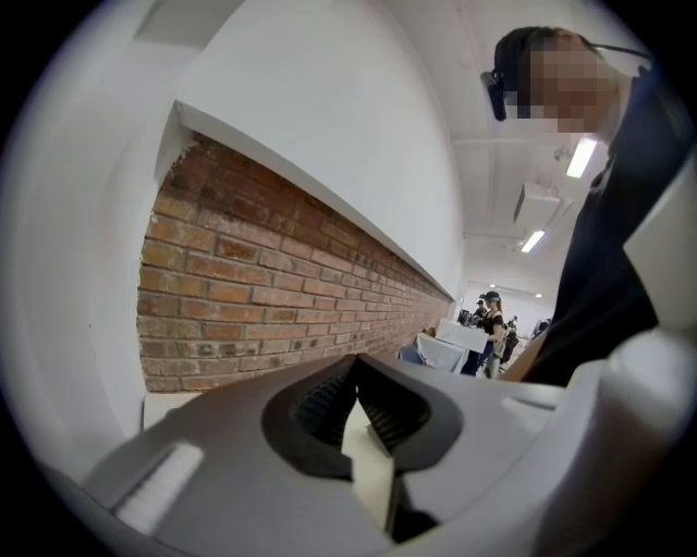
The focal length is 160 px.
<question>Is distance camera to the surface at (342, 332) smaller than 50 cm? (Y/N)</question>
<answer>N</answer>
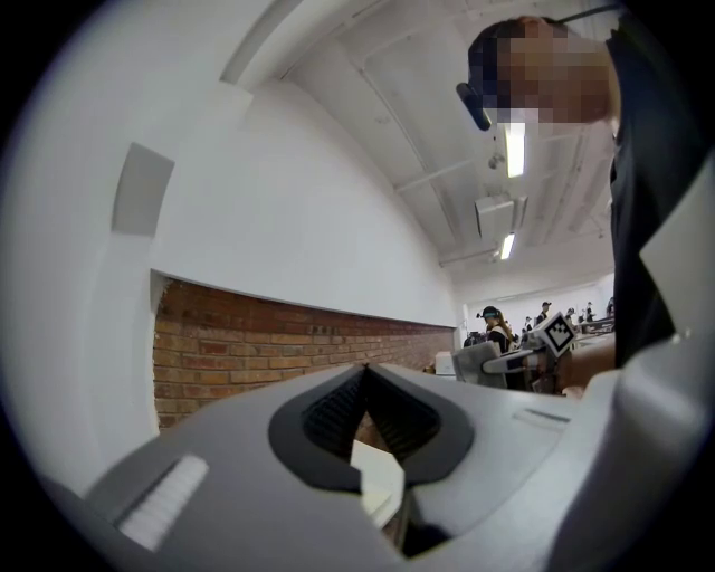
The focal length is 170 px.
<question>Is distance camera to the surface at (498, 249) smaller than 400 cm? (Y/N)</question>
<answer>Y</answer>
